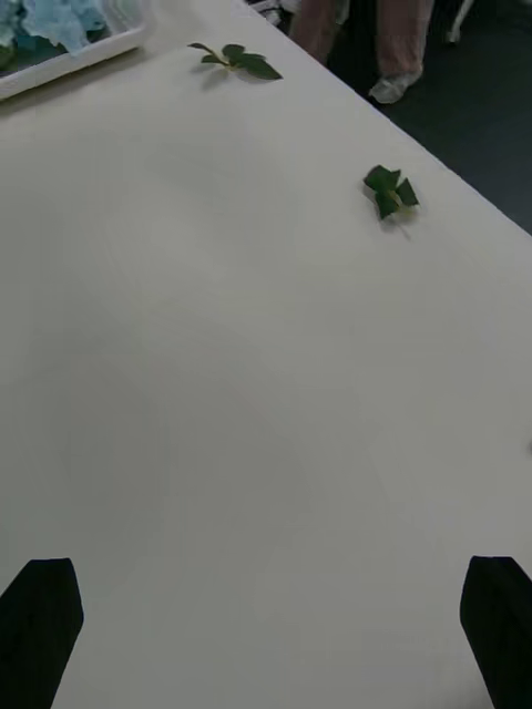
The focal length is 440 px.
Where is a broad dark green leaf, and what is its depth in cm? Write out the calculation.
Position in the image: (405, 191)
Edge pixels: (401, 184), (413, 207)
Span in pixels = sqrt((413 - 401)**2 + (207 - 184)**2) = 26 px
Physical span ~ 3.1 cm
Distance = focal length * physical span / span in pixels = 440 * 3.1 / 26 = 52.5 cm
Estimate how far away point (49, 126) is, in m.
0.66
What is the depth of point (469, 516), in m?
0.35
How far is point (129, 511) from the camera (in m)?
0.38
